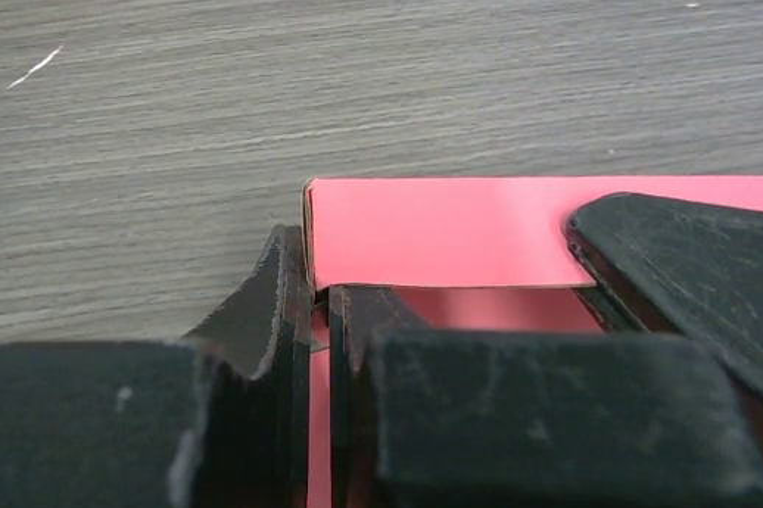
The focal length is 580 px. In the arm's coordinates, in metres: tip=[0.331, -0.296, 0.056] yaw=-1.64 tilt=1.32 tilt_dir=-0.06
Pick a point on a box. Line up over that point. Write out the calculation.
Box: at (448, 230)
Going straight down, the gripper lands at: (318, 249)
Offset right in the picture ≈ 0.028 m
Offset up in the picture ≈ -0.009 m (as if seen from straight overhead; perspective puts the point's pixel above the landing spot)
Picture right, in the arm's axes = (cos(yaw), sin(yaw)) = (cos(-1.64), sin(-1.64)) = (-0.069, -0.998)
Picture up, in the arm's axes = (-sin(yaw), cos(yaw)) = (0.998, -0.069)
Move = offset right × picture right + offset up × picture up = 0.028 × (-0.069, -0.998) + (-0.009) × (0.998, -0.069) = (-0.011, -0.027) m
Goal = tip + move = (0.331, -0.296) + (-0.011, -0.027) = (0.320, -0.323) m
Length of the move = √((-0.011)² + (-0.027)²) = 0.029 m
Already lined up (within 0.02 m)? 0.029 ≥ 0.02, so no
